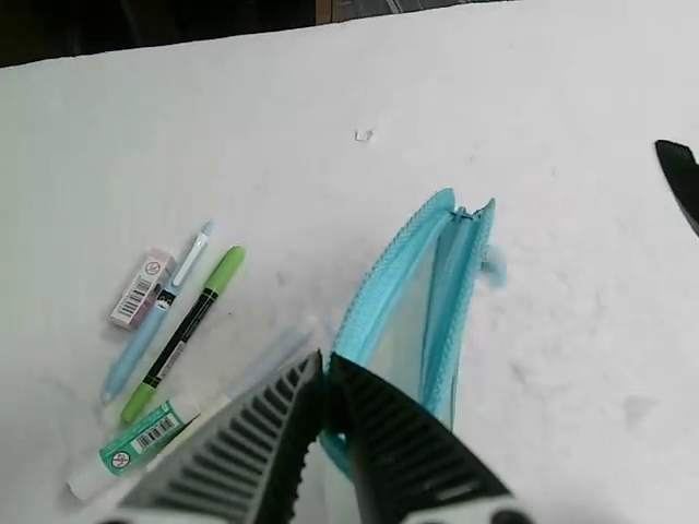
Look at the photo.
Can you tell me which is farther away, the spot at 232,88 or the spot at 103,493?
the spot at 232,88
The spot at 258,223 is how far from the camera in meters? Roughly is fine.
0.39 m
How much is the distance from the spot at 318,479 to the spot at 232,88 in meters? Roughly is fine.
0.34 m
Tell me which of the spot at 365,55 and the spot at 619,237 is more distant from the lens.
the spot at 365,55
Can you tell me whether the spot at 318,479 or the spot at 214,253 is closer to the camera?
the spot at 318,479
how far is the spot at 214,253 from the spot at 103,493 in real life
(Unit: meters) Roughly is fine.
0.17 m
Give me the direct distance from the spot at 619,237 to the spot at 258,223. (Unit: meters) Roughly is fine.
0.29 m
